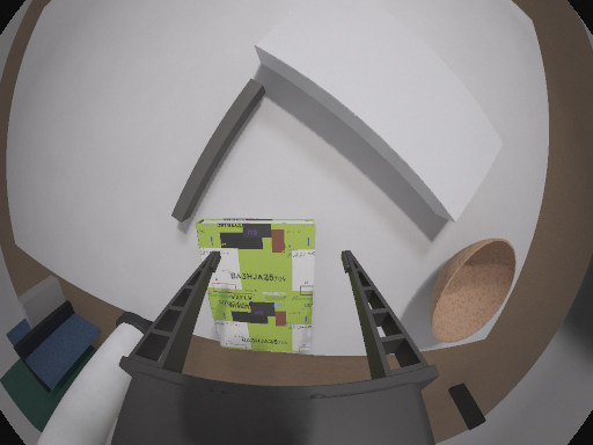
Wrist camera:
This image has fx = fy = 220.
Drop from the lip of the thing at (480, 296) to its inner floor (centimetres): 5.6
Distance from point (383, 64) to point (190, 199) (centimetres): 21.7
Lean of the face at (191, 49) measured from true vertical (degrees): 90
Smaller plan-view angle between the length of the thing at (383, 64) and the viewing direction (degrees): 52
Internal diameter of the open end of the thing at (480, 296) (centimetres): 14.1
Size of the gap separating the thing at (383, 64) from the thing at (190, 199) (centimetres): 2.3
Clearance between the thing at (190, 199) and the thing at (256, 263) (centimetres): 1.3
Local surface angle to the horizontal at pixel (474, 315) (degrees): 58
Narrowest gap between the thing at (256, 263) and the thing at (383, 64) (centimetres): 9.4
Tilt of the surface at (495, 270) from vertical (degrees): 36
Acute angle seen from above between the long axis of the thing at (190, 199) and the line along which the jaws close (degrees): 55
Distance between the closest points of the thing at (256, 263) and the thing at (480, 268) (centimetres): 13.4
